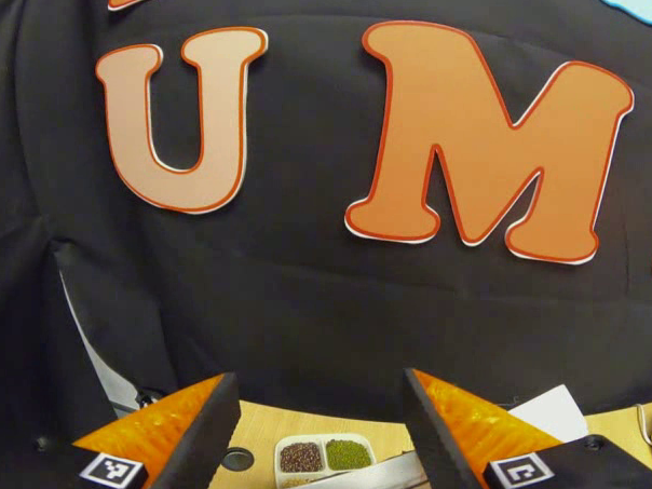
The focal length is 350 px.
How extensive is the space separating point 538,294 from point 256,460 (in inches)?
20.25

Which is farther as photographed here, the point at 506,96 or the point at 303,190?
the point at 303,190

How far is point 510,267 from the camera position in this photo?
16.21 inches

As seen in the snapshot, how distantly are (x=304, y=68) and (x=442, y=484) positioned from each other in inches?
16.75

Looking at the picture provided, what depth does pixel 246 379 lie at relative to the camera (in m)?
0.632

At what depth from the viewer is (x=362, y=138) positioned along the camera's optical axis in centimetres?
38.0

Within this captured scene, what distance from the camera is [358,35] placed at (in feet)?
1.066

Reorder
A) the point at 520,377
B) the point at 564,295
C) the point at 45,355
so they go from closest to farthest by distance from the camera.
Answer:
the point at 564,295 < the point at 520,377 < the point at 45,355

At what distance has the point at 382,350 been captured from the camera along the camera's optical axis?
51.0 centimetres

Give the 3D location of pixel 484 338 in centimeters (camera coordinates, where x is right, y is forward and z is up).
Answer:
(24.0, 46.5, -16.1)

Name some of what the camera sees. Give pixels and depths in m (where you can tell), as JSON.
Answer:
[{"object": "tabletop", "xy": [613, 423]}, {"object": "small divided dish", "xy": [324, 456], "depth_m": 0.447}]

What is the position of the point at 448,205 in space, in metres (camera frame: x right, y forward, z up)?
(0.148, 0.394, 0.053)

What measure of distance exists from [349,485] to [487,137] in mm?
386

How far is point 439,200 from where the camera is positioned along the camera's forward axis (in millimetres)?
393

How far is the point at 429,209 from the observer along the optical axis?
0.400m

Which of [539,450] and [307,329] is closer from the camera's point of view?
[539,450]

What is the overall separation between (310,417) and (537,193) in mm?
535

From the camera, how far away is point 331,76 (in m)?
0.353
